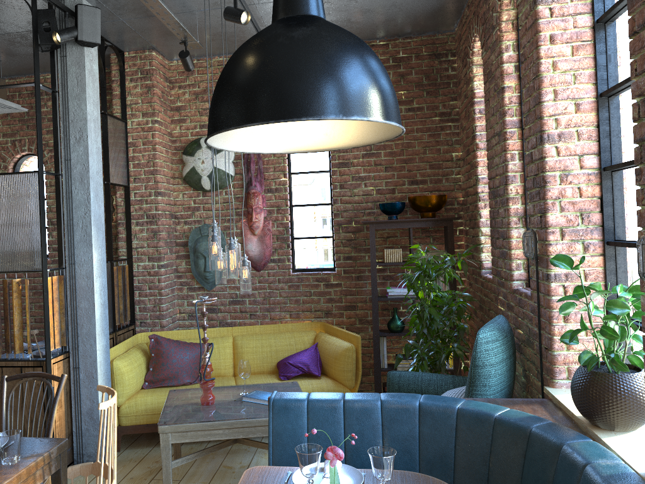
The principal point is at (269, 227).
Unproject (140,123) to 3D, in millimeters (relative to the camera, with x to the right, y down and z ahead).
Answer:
(-1179, -947, 5064)

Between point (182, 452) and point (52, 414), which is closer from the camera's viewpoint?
point (52, 414)

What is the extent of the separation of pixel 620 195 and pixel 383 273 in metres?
2.67

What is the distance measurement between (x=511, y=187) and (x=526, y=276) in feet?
1.77

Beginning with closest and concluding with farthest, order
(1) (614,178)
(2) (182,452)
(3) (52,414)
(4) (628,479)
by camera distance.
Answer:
(4) (628,479) < (1) (614,178) < (3) (52,414) < (2) (182,452)

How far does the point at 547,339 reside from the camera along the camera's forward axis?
2.67m

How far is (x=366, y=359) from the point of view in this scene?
5.07 meters

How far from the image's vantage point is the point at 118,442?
13.8ft

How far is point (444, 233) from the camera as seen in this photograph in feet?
15.8

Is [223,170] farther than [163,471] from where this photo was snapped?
Yes

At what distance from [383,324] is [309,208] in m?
1.27

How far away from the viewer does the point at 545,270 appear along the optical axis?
8.83ft

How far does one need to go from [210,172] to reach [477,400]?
3.29 meters

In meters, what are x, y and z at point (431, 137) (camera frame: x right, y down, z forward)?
(1.44, -0.80, 4.96)

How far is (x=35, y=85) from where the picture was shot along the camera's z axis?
12.1 ft

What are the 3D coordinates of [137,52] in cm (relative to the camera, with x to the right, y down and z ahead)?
(-121, -160, 507)

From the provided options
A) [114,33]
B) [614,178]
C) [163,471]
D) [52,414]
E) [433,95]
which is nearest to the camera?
[614,178]

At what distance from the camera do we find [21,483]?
2185 mm

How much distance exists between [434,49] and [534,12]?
7.82 feet

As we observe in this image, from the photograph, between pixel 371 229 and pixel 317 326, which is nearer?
pixel 371 229

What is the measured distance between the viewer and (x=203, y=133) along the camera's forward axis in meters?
5.33

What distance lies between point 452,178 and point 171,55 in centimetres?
284

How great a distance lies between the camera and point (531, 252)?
2.76m
